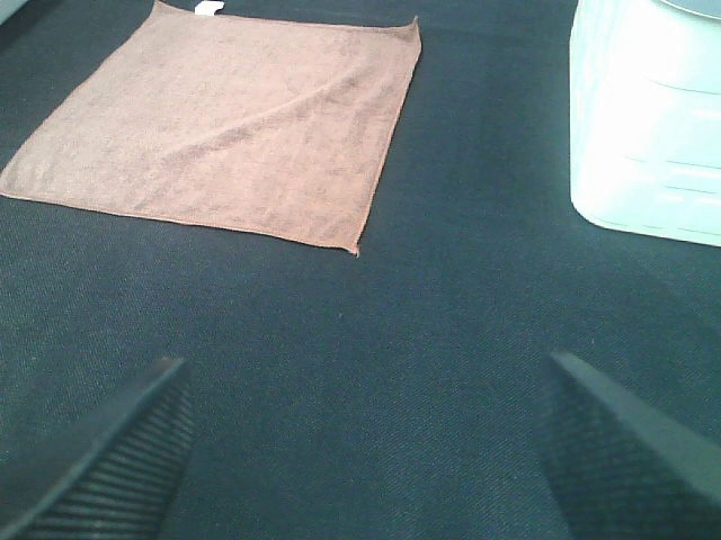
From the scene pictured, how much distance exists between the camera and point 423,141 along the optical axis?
54.1cm

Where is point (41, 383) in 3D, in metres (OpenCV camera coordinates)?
(-0.217, 0.090, 0.387)

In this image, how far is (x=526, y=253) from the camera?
0.457m

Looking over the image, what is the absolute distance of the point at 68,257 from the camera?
45.4cm

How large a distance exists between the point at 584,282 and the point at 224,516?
30.4cm

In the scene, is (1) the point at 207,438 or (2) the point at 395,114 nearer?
(1) the point at 207,438

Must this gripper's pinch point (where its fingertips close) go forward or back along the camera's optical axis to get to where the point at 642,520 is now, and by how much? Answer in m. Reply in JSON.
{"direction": "back", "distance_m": 0.040}

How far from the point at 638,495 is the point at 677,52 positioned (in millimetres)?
334

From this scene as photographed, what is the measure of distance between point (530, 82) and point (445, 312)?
12.04 inches

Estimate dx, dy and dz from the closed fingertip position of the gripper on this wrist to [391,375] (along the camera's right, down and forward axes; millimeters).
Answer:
(21, 55, 271)

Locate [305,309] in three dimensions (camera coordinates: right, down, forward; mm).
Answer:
(-41, 45, 424)

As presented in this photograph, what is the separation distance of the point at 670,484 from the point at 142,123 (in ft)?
1.856

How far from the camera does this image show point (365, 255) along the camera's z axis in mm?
455

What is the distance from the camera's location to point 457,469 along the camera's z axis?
35.2cm

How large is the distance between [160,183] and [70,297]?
0.418ft

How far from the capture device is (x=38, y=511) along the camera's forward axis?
6.6 cm

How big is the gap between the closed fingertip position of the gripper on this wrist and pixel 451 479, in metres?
0.259

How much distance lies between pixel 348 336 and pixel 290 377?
2.01 inches

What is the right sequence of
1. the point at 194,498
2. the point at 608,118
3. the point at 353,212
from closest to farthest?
the point at 194,498 < the point at 608,118 < the point at 353,212

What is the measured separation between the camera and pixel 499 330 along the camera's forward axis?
1.355ft

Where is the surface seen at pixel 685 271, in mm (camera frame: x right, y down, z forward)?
(254, 16, 446)

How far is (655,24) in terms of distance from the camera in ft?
1.108

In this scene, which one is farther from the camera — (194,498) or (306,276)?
(306,276)

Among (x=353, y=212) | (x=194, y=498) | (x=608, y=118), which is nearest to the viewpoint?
(x=194, y=498)

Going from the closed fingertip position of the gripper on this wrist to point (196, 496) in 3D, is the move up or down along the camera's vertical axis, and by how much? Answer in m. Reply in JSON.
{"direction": "down", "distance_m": 0.117}

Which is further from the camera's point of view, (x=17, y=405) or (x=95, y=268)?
(x=95, y=268)

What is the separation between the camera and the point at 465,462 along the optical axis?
1.164ft
